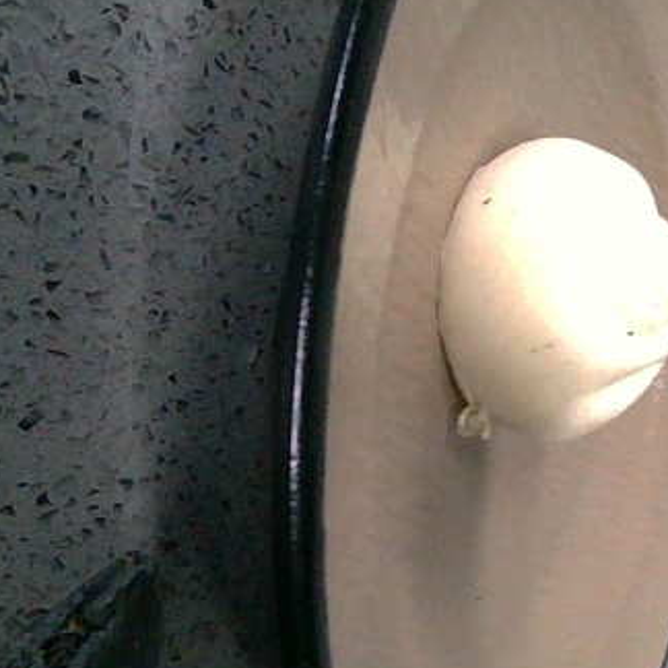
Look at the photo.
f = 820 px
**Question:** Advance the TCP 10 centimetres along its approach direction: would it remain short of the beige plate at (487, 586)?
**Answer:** No.

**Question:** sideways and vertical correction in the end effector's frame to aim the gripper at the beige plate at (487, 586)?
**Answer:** 0.9 centimetres to the right, then 6.1 centimetres down.

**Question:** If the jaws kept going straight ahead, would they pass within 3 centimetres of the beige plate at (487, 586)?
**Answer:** No.

